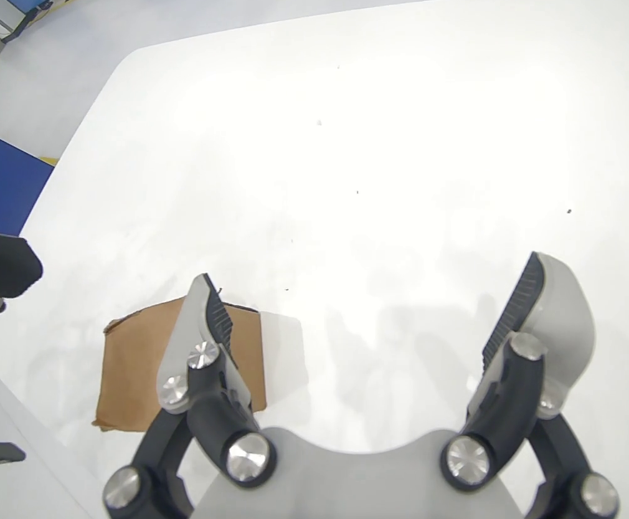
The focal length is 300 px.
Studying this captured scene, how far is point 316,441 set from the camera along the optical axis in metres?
0.217

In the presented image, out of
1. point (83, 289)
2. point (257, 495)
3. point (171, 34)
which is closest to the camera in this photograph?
point (257, 495)

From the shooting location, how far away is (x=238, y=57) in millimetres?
450

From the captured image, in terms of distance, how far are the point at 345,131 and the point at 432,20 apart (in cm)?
16.9

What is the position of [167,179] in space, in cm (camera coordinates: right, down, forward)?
(-18.8, -10.2, 41.0)

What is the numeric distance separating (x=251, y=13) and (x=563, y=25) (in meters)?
2.106

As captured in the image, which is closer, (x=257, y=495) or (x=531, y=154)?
(x=257, y=495)

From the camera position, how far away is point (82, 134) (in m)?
0.569

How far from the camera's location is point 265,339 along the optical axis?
26.5cm

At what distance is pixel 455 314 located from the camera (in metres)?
0.204

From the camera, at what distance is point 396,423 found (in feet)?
0.647

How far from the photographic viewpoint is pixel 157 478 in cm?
7.0

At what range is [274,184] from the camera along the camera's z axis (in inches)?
12.89

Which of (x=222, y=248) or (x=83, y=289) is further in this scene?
(x=83, y=289)

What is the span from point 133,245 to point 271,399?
269mm

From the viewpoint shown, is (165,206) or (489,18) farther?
(165,206)

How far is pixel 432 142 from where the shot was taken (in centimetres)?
26.4

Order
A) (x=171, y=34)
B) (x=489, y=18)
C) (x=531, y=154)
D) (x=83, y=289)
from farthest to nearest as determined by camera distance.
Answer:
(x=171, y=34), (x=83, y=289), (x=489, y=18), (x=531, y=154)

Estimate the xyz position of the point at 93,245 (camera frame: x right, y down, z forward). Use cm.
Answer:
(-29.4, -1.7, 42.7)

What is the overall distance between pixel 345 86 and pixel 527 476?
383 mm

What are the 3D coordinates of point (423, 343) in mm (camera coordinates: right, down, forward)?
(81, 63, 207)

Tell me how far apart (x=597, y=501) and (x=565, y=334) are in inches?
1.39

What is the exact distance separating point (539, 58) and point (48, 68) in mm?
4560
